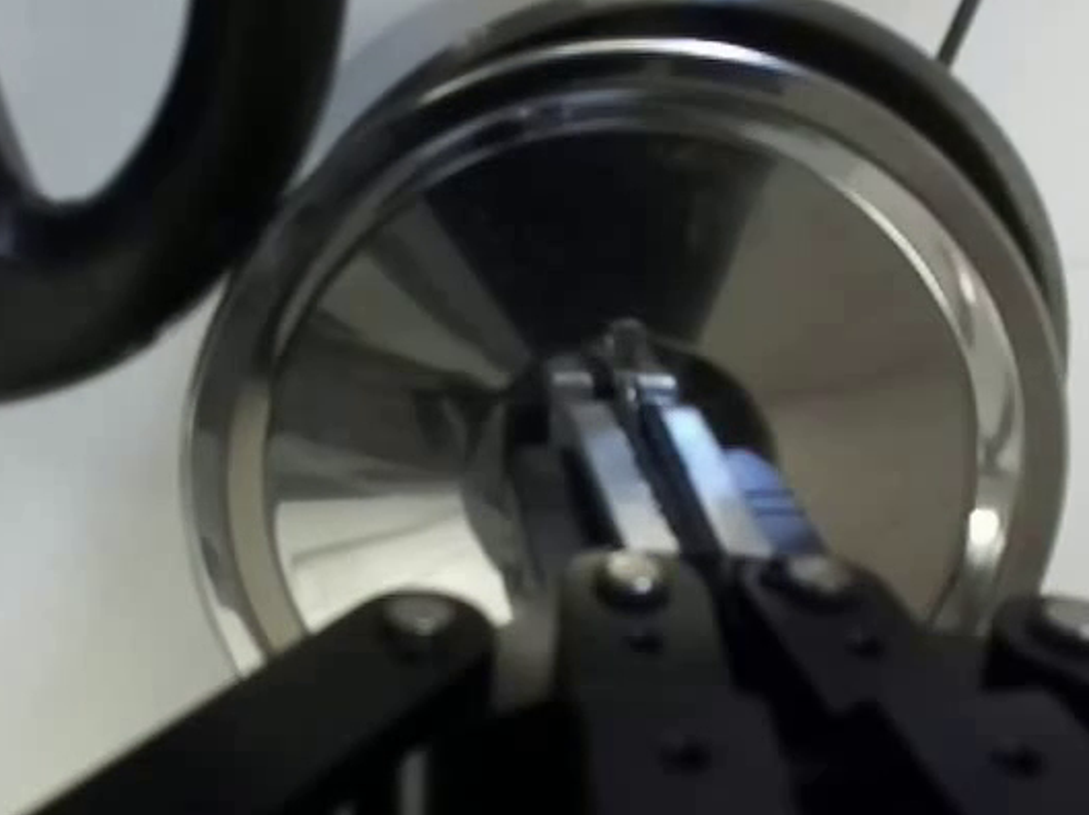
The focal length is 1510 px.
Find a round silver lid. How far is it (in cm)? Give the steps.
Pixel: (674, 188)
Edge pixels: (200, 364), (1047, 314)
Size in the image = √((1047 - 200)² + (364 - 314)²) = 848 px
Actual size ≈ 10.5 cm
Distance = focal length · actual size / size in the image = 1510 · 10.5 / 848 = 18.7 cm
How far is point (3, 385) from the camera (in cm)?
12.9
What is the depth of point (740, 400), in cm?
18.8
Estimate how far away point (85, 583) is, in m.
0.259
